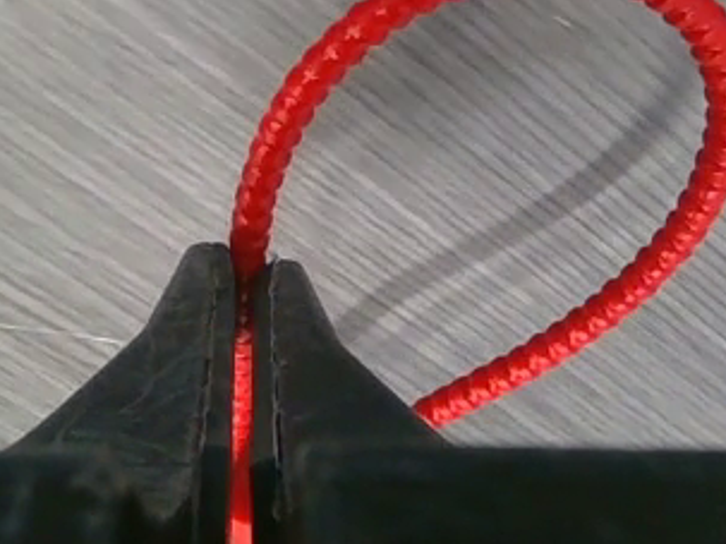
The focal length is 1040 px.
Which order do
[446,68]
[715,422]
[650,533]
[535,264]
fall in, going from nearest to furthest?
[650,533]
[446,68]
[535,264]
[715,422]

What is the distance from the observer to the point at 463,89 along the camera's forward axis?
15.7 centimetres

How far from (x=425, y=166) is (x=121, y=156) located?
0.167 feet

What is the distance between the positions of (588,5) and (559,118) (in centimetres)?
2.0

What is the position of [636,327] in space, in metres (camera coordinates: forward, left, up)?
(0.190, -0.048, -0.009)

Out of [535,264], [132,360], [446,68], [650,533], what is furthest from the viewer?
[535,264]

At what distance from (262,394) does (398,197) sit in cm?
8.2

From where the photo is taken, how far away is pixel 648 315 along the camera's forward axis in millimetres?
187

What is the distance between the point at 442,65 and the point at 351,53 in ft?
0.110

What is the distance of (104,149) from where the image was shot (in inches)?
6.72

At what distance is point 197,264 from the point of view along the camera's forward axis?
0.134 metres

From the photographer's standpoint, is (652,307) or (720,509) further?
(652,307)

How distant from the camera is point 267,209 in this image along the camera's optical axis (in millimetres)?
133

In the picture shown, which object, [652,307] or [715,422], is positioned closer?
[652,307]

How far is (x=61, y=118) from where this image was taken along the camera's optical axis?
16.7cm

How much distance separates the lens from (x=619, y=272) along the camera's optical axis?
18.0 centimetres

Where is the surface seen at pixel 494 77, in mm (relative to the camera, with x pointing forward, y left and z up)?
(155, -19, 29)

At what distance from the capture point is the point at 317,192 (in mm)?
174

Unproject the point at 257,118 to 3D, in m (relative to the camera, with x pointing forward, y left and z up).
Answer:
(0.164, 0.017, 0.025)

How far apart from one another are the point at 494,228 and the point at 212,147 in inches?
1.93

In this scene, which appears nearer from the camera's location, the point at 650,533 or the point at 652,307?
the point at 650,533

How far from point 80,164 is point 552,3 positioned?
0.270 ft

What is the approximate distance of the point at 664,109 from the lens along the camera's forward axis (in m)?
0.157
